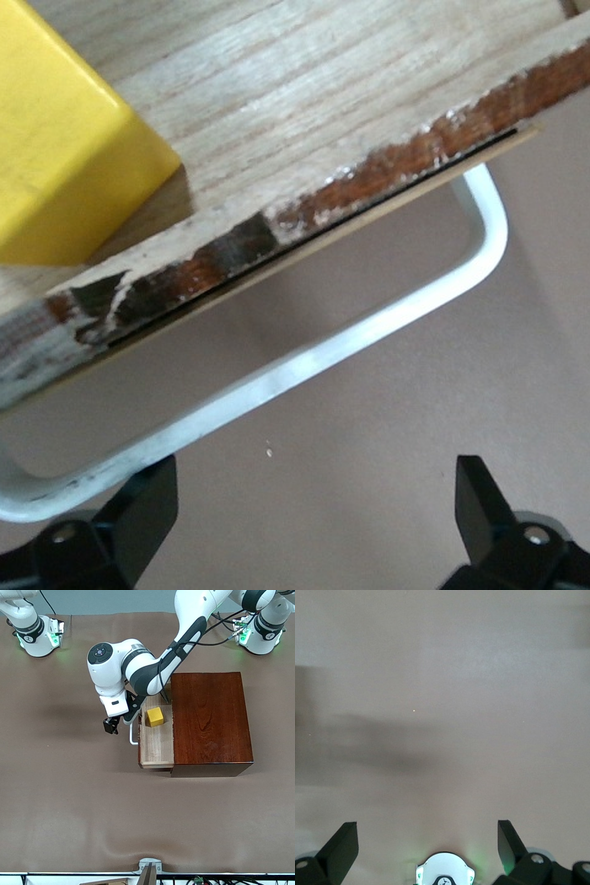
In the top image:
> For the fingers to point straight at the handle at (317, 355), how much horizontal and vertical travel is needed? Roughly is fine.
0cm right; 5cm up.
